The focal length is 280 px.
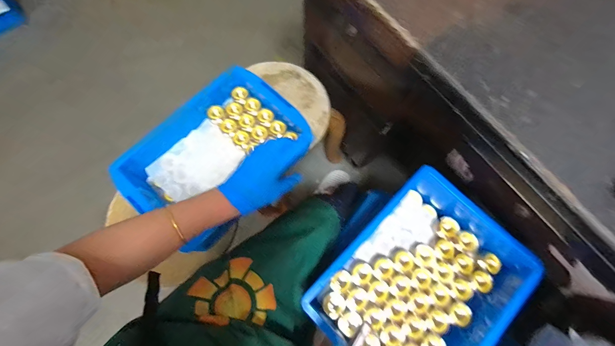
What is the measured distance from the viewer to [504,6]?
1.250ft

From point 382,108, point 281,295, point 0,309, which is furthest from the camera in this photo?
point 382,108

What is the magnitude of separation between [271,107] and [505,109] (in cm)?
44.7

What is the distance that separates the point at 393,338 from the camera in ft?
1.626

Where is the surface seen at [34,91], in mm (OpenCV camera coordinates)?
(-1101, -327, 1120)

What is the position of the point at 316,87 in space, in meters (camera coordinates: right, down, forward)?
(0.024, -0.222, 0.723)

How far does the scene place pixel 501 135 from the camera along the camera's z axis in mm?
336

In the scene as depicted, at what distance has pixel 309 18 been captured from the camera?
0.683 meters

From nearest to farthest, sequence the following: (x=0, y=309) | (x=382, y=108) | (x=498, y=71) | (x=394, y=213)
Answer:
(x=0, y=309) → (x=498, y=71) → (x=394, y=213) → (x=382, y=108)

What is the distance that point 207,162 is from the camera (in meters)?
0.627

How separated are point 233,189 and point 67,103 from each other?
1.278m

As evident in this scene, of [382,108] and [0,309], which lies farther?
[382,108]

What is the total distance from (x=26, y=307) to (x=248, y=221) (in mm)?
484

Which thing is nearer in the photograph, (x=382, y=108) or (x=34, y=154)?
(x=382, y=108)

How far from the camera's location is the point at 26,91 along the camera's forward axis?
3.631 ft

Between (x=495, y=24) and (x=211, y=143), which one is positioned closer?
(x=495, y=24)

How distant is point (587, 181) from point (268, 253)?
467mm

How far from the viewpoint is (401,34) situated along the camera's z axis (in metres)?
0.374

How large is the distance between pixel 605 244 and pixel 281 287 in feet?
1.462

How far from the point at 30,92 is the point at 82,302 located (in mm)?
1313

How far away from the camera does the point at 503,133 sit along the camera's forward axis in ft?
1.100

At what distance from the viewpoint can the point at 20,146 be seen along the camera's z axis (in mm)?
1200

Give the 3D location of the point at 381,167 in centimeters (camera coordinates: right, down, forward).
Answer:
(25.7, -1.9, 97.0)
